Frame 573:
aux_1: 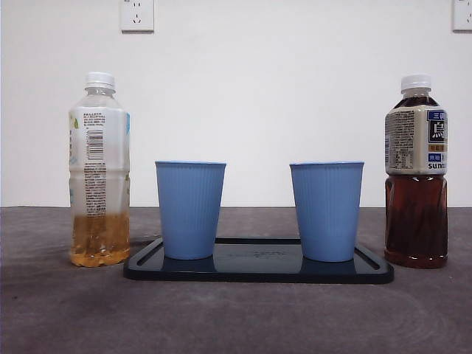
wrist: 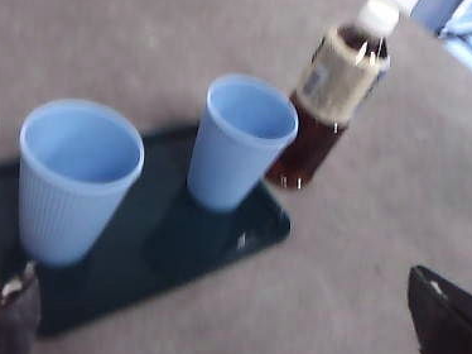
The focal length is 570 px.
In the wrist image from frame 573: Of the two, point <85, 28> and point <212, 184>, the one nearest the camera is point <212, 184>.
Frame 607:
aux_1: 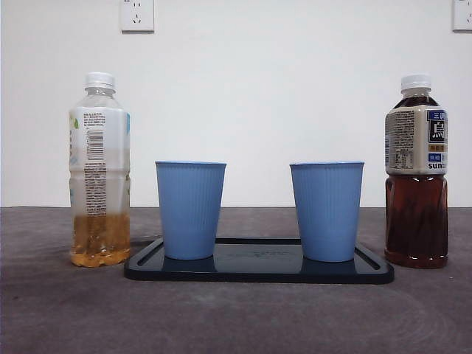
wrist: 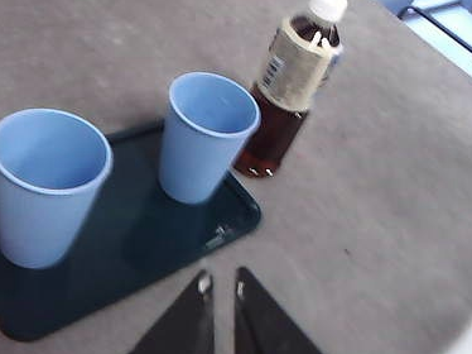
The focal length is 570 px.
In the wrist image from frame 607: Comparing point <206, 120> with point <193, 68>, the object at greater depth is point <193, 68>.
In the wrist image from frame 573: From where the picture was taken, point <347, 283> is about 55.3 centimeters away.
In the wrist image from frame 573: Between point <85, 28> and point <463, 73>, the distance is 63.6 centimeters.
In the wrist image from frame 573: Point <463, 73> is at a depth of 96.6 centimeters.
